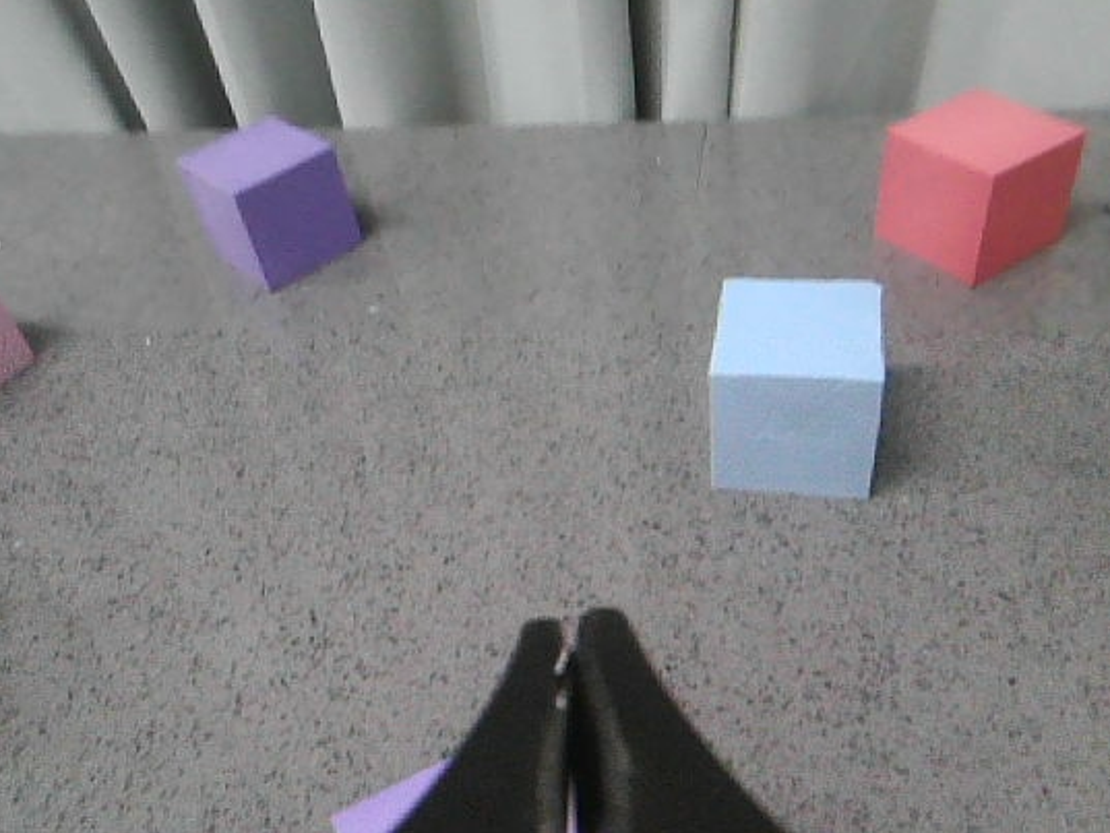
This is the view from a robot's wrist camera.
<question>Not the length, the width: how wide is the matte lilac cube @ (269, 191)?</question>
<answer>roughly 7.8 cm</answer>
